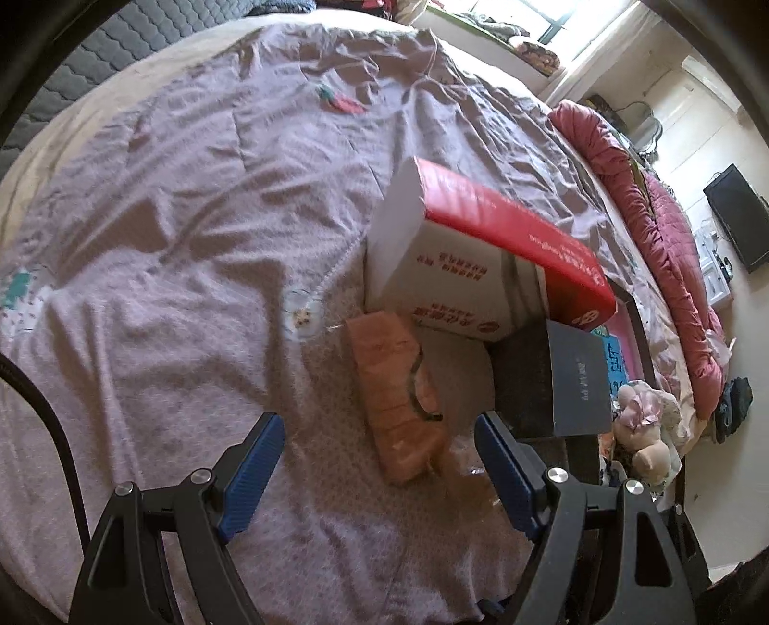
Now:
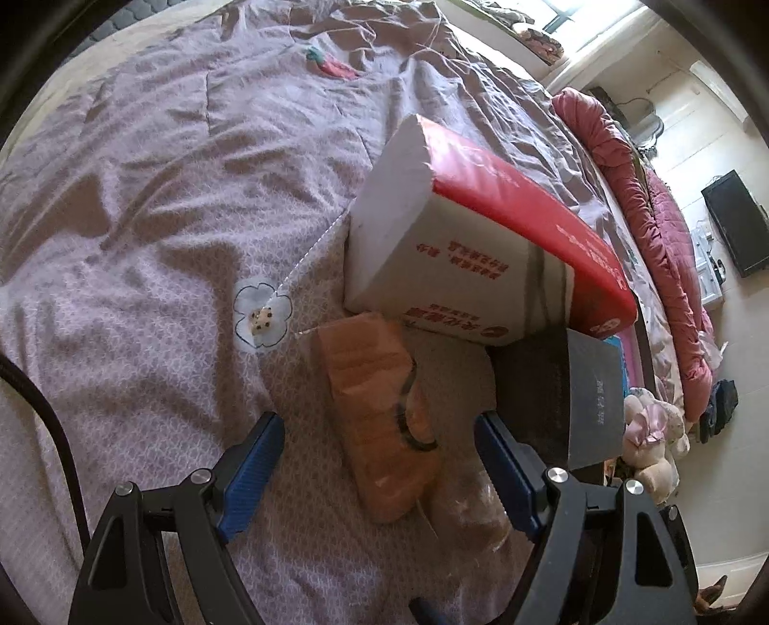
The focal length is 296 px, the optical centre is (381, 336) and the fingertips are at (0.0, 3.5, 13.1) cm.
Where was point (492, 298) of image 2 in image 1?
[480, 296]
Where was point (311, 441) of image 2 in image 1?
[340, 414]
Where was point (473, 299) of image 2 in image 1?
[465, 298]
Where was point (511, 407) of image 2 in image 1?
[506, 390]
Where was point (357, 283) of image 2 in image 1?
[374, 290]
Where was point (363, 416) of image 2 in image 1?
[382, 390]
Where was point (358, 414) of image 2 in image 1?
[378, 389]
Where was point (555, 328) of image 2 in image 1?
[537, 320]
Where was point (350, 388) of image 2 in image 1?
[372, 366]
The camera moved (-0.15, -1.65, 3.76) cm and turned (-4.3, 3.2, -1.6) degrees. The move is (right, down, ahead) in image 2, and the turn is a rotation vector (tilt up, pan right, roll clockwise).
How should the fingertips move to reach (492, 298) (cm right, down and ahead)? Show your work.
In image 1: (480, 296)
Lens distortion: small
Corrected for the turn = (480, 296) rotated by (4.3, -3.2, 1.6) degrees = (464, 277)
Parallax in x = 464 - 492 = -28 px
Pixels from centre = 464 - 381 = 83 px
Depth = (focal length * move right - pixels from centre * move ahead) / parallax = (296 * (-0.15) - 83 * 3.76) / (-28) = (-44.4 - 312.08) / (-28) = -356.48 / (-28) = 12.7 cm
Right of the camera ~ 5.1 cm
Down from the camera ~ -1.7 cm
From the fingertips = (right, down, depth) - fingertips = (5.1, -1.7, 12.7) - (0.0, 3.5, 13.1) = (5.1, -5.2, -0.4) cm
Would the fingertips close on that exact spot? no
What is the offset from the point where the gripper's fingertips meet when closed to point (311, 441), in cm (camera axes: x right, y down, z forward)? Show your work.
In image 1: (340, 414)
Lens distortion: too large to triangulate
Depth by eye ~ 11.7 cm
Right of the camera ~ -2.9 cm
Down from the camera ~ 4.4 cm
From the fingertips = (right, down, depth) - fingertips = (-2.9, 4.4, 11.7) - (0.0, 3.5, 13.1) = (-2.9, 0.9, -1.4) cm
Would the fingertips close on that exact spot? maybe
